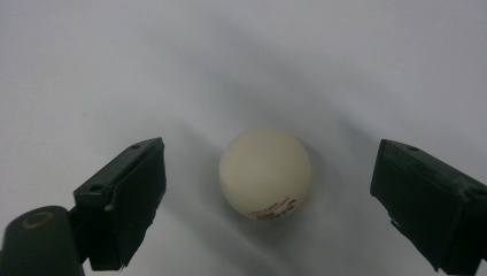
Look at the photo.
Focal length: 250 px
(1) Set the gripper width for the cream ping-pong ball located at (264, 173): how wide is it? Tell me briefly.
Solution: Roughly 3.6 centimetres.
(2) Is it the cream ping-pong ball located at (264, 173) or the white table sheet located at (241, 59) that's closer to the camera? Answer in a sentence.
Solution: The closer one is the cream ping-pong ball.
